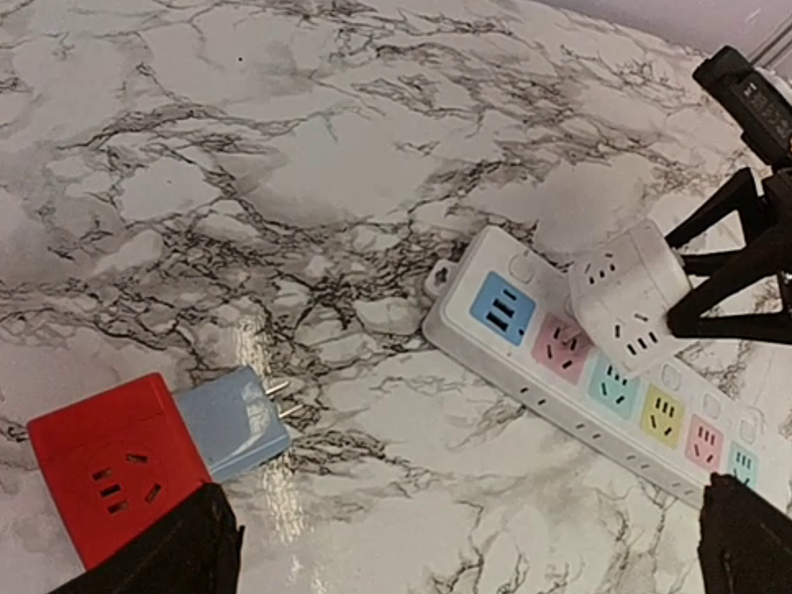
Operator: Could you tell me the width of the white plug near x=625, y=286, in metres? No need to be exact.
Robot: The estimated width of the white plug near x=625, y=286 is 0.06 metres.
